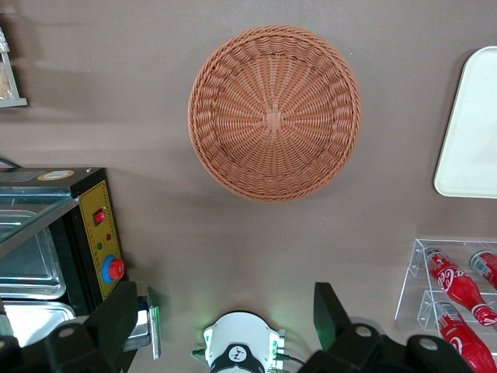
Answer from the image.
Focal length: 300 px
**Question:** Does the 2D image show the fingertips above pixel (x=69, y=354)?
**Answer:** Yes.

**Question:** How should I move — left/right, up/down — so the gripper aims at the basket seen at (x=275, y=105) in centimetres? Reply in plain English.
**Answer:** 5.9 cm right and 14.0 cm up, roughly.

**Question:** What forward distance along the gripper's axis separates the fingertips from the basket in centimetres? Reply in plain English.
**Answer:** About 40.7 cm along the axis.

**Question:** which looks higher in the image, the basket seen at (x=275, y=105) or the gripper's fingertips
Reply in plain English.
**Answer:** In the image, the basket seen at (x=275, y=105) appears higher than the gripper's fingertips.

